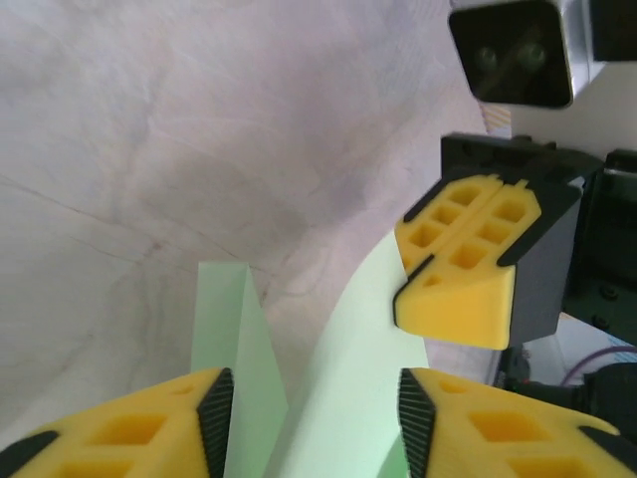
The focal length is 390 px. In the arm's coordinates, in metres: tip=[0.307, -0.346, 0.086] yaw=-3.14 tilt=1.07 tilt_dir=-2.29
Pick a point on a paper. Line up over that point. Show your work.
Paper: at (231, 338)
Where the gripper would land: (165, 376)
Gap right in the image ~ 0.026 m
Gap up in the image ~ 0.013 m
Image right, in the arm's axes = (cos(yaw), sin(yaw)) = (cos(-3.14), sin(-3.14)) = (-1.000, -0.002)
Image up, in the arm's axes = (-sin(yaw), cos(yaw)) = (0.002, -1.000)
Move = gap right * image right + gap up * image up = 0.026 * (-1.000, -0.002) + 0.013 * (0.002, -1.000) = (-0.026, -0.013) m
New position = tip + move = (0.307, -0.346) + (-0.026, -0.013) = (0.281, -0.359) m
Distance to move = sqrt((-0.026)**2 + (-0.013)**2) = 0.029 m
Lined up before moving (within 0.02 m)? 0.029 >= 0.02, so no
